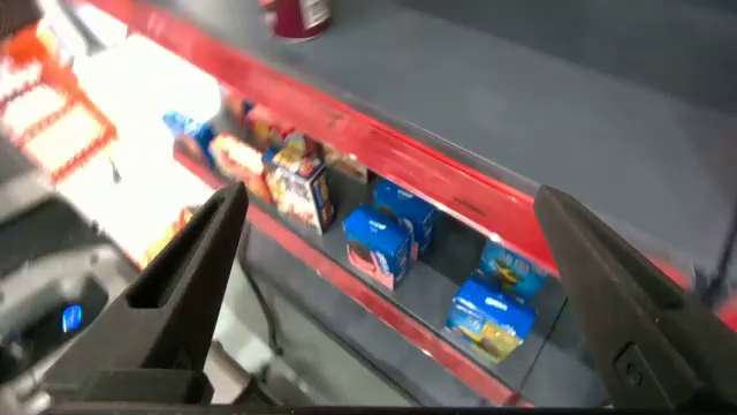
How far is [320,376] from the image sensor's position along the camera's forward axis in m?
1.01

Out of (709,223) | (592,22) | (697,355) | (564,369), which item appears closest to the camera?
(697,355)

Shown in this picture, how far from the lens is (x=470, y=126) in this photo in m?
0.28

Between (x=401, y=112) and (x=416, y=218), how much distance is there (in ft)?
1.01

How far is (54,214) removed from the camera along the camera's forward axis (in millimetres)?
389

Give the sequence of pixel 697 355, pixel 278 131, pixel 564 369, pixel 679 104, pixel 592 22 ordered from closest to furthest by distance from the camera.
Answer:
pixel 697 355, pixel 679 104, pixel 592 22, pixel 564 369, pixel 278 131

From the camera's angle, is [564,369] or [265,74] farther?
[564,369]

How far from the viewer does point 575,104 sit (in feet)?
0.94

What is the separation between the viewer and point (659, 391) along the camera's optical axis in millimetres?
70

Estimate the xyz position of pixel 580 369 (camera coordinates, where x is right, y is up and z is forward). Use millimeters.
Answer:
(315, -240, 551)

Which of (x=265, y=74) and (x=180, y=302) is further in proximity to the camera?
(x=265, y=74)

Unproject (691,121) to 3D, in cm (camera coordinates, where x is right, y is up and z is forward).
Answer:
(23.1, 6.1, 26.6)

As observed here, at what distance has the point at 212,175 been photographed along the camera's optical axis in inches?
32.17

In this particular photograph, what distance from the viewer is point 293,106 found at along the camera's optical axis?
1.118ft

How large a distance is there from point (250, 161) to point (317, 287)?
1.503ft

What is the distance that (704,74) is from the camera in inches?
11.45

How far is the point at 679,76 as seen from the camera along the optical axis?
0.29 m

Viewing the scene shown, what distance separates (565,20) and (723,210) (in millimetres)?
214

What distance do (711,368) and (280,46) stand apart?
375mm

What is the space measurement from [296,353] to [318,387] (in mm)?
111

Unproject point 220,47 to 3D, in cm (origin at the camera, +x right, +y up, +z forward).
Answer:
(-14.7, 15.8, 37.4)

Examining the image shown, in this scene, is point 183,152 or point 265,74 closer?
point 265,74

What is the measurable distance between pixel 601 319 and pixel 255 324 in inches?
46.31
